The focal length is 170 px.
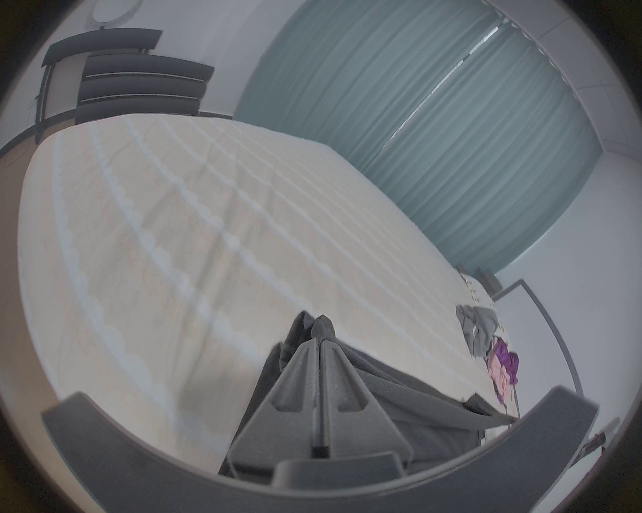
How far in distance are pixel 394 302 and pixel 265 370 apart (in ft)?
0.867

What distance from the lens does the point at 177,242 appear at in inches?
5.66

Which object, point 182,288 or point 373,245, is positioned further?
point 373,245

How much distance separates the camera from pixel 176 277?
0.127 metres

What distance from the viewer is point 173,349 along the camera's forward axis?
0.094 metres

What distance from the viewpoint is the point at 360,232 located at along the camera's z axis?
41.8 centimetres

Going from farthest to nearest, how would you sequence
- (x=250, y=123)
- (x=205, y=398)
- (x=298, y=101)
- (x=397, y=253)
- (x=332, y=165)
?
1. (x=250, y=123)
2. (x=298, y=101)
3. (x=332, y=165)
4. (x=397, y=253)
5. (x=205, y=398)

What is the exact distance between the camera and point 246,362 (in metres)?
0.123

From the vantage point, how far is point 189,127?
0.920 feet

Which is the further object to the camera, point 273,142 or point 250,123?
point 250,123

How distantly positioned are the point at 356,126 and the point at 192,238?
1.611 meters

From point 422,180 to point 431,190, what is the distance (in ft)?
0.393

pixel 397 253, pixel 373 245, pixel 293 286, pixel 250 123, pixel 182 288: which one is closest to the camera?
pixel 182 288

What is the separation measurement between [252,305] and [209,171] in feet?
0.752

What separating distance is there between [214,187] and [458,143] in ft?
5.575

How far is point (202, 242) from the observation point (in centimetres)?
16.3

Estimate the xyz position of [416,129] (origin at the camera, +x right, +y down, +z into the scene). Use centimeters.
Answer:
(77.8, -102.8, 109.6)

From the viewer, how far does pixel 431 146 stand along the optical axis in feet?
3.663

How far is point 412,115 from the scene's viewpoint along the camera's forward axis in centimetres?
104.9

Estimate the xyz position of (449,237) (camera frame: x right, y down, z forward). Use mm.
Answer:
(1206, -176, 1396)

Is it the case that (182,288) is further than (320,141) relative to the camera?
No

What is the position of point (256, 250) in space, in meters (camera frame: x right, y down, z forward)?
(-0.077, -0.008, 0.202)

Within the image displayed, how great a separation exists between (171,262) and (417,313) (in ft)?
1.408
